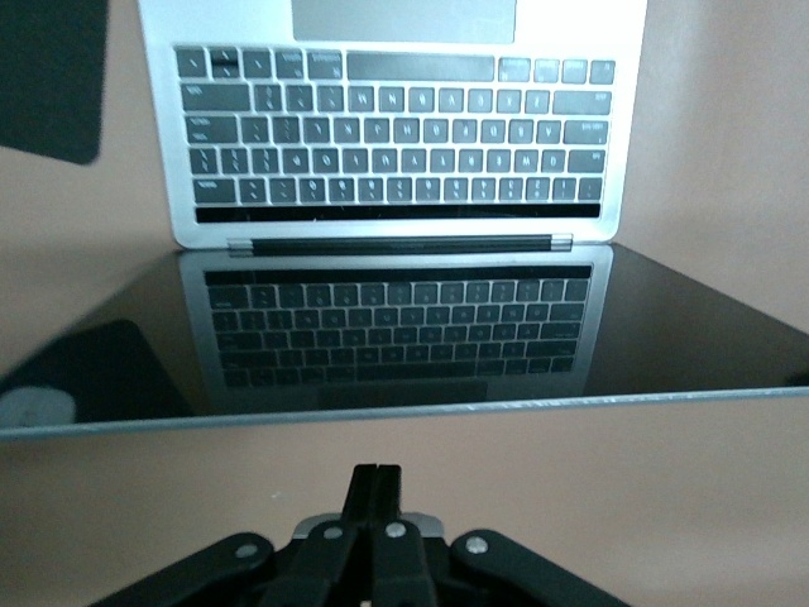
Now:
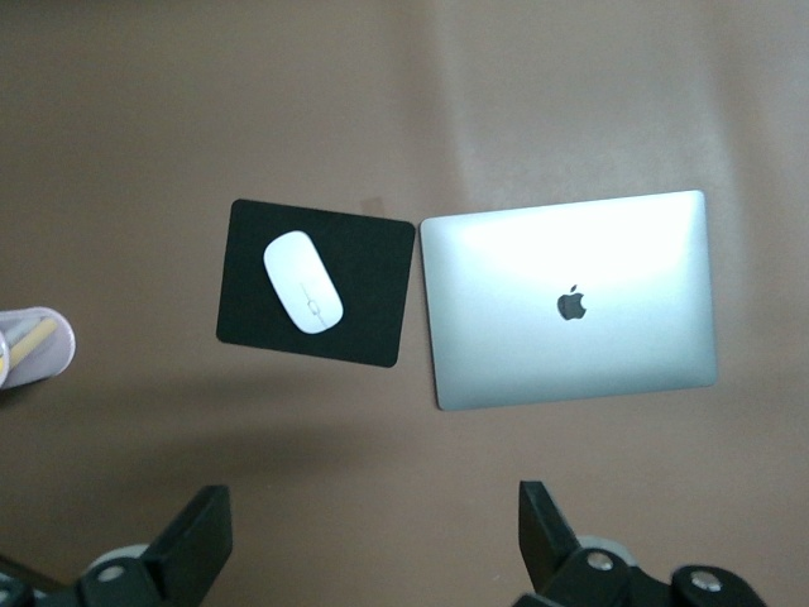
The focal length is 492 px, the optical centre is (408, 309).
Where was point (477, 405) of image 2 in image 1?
[242, 242]
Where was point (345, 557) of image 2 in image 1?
[36, 467]
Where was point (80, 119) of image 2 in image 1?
out of view
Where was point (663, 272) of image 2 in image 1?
[568, 40]
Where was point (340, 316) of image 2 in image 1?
out of view
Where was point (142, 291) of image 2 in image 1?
out of view
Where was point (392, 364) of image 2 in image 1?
[90, 160]
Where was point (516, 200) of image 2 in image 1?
out of view
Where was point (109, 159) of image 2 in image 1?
out of view
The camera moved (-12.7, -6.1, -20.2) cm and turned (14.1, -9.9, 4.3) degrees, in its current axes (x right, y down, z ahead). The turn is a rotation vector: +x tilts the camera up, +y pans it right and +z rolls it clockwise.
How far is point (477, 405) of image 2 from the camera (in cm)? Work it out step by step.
Match in image 1: (242, 242)
Lens distortion: small
With the camera's turn undone = (242, 242) rotated by (-14.1, 9.9, -4.3) degrees = (333, 373)
Shift in x = 333 - 477 = -144 px
Pixels from centre = 333 - 408 = -75 px
Depth = (focal length * move right - pixels from centre * move ahead) / shift = (492 * (-12.7) - (-75) * (-20.2)) / (-144) = (-6248.4 - 1515) / (-144) = -7763.4 / (-144) = 53.9 cm
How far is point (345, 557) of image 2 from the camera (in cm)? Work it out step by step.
Match in image 1: (36, 467)
Lens distortion: small
With the camera's turn undone = (36, 467) rotated by (-14.1, 9.9, -4.3) degrees = (138, 614)
Shift in x = 138 - 345 = -207 px
Pixels from centre = 138 - 408 = -270 px
Depth = (focal length * move right - pixels from centre * move ahead) / shift = (492 * (-12.7) - (-270) * (-20.2)) / (-207) = (-6248.4 - 5454) / (-207) = -11702.4 / (-207) = 56.5 cm
